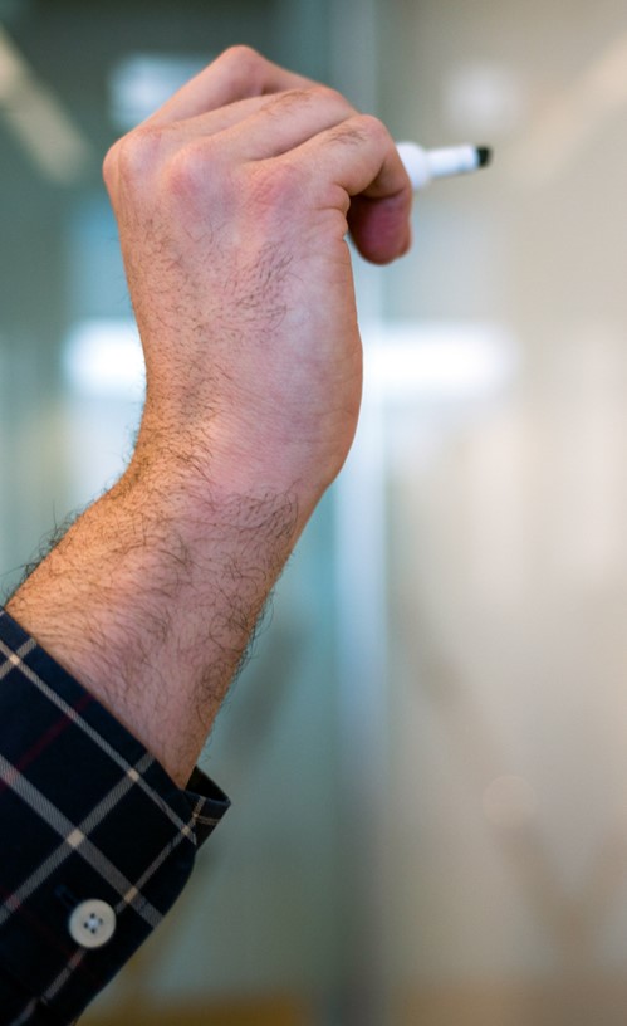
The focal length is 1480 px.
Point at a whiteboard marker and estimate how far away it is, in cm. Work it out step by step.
Position in the image: (441, 161)
Endpoints: (403, 164), (491, 156)
Span in the image = √((491 - 403)² + (164 - 156)²) = 88 px
True span ≈ 3.4 cm
Depth = focal length × true span / span in the image = 1480 × 3.4 / 88 = 57.2 cm
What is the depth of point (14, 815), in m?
0.402
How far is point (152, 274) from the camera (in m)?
0.487
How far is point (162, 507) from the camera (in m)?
0.450
